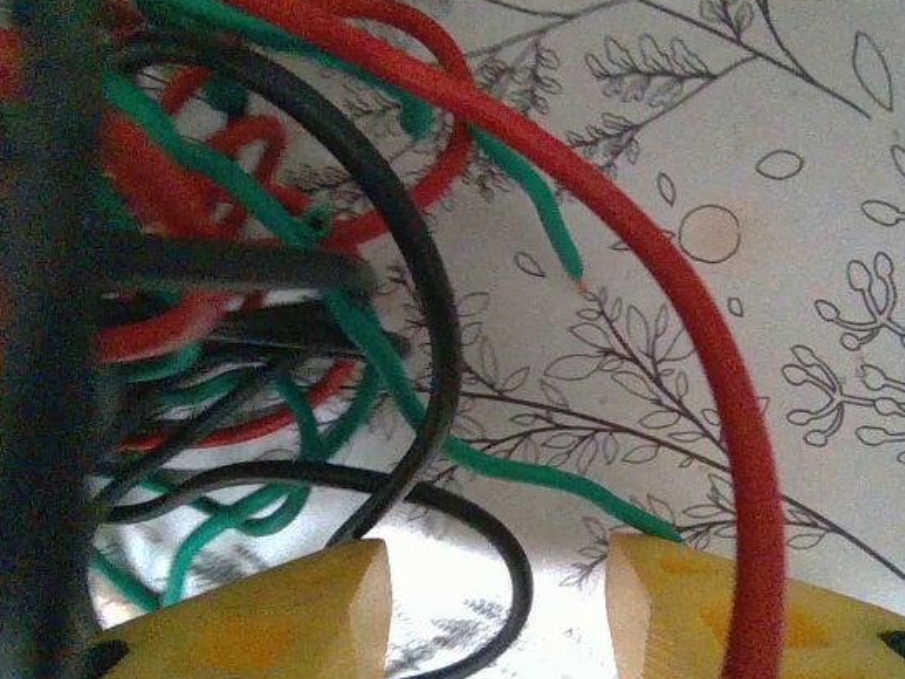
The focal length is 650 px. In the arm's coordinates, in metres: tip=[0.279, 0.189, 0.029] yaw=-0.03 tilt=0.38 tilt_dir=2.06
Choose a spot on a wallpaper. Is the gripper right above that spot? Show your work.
Wallpaper: pixel (793, 90)
Where the gripper would land: (517, 519)
Gap right in the image ≈ 0.041 m
Gap up in the image ≈ 0.067 m
Image right, in the arm's axes = (cos(yaw), sin(yaw)) = (cos(-0.03), sin(-0.03)) = (1.000, -0.030)
Image up, in the arm's axes = (-sin(yaw), cos(yaw)) = (0.030, 1.000)
Move = gap right × image right + gap up × image up = 0.041 × (1.000, -0.030) + 0.067 × (0.030, 1.000) = (0.043, 0.066) m
Goal = tip + move = (0.279, 0.189) + (0.043, 0.066) = (0.322, 0.255) m
Length of the move = √(0.043² + 0.066²) = 0.079 m
Lined up (within 0.02 m)? 0.079 ≥ 0.02, so no
